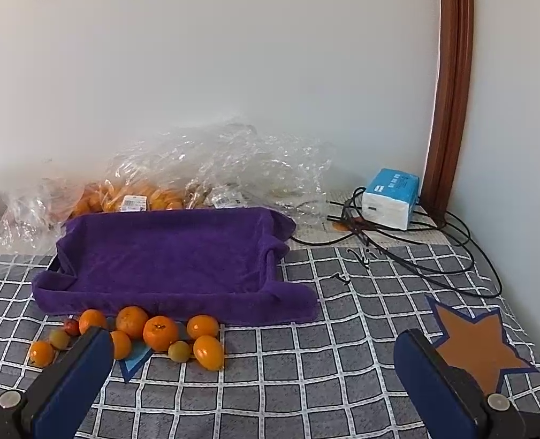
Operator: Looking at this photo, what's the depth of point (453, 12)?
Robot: 48.4 centimeters
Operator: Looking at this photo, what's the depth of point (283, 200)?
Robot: 61.6 centimeters
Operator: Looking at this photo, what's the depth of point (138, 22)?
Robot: 51.3 centimeters
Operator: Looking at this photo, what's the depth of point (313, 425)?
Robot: 26.5 centimeters
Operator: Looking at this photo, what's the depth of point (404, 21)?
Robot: 53.7 centimeters
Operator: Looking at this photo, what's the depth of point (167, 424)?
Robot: 26.1 centimeters
